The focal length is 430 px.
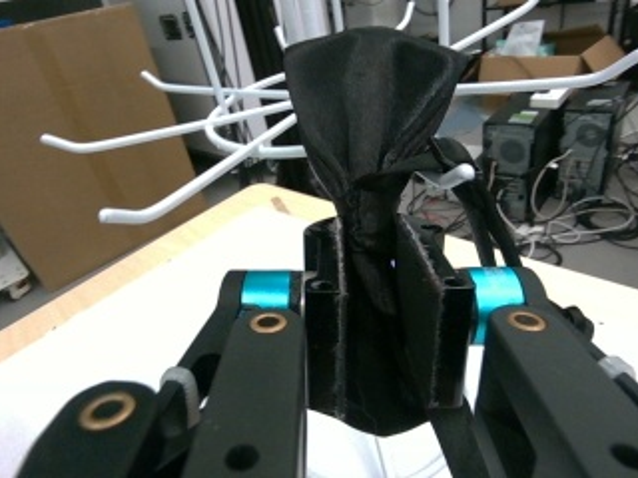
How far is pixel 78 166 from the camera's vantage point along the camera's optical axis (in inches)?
65.31

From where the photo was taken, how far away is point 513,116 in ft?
4.585

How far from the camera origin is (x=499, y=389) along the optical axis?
0.224 feet

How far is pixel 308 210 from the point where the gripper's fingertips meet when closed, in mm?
429

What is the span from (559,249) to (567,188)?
0.273 meters

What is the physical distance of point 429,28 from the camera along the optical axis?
2.973 metres

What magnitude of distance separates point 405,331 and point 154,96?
6.206ft

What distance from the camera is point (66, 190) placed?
166.1 centimetres

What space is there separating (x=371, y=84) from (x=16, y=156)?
1.795 meters

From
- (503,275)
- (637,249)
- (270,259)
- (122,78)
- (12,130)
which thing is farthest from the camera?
(122,78)

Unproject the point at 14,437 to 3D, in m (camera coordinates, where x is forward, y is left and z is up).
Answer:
(0.318, 0.222, -0.145)

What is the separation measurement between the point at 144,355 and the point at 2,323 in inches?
66.06

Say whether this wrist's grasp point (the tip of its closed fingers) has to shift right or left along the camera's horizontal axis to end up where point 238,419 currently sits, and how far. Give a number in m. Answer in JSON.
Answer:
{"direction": "left", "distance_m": 0.020}

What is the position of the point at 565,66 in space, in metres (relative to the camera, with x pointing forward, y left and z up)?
(2.053, -1.185, 0.830)

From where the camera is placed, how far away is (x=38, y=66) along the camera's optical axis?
1.476 metres

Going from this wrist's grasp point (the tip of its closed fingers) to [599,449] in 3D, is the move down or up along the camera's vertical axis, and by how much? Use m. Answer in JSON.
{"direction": "down", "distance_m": 0.016}

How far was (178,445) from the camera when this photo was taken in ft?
0.189

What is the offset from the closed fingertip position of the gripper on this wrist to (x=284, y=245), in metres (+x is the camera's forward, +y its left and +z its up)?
(0.354, 0.047, -0.001)

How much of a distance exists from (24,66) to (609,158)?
197.6 centimetres

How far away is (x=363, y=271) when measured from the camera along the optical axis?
10.6 centimetres

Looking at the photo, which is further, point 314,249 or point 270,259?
point 270,259

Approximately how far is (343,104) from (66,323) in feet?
1.388

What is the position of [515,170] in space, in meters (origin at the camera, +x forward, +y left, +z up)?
(1.420, -0.650, 0.227)

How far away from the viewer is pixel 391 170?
0.326 ft

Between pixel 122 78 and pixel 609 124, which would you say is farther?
pixel 122 78

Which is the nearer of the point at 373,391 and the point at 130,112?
the point at 373,391

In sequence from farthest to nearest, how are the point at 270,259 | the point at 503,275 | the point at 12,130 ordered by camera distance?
1. the point at 12,130
2. the point at 270,259
3. the point at 503,275
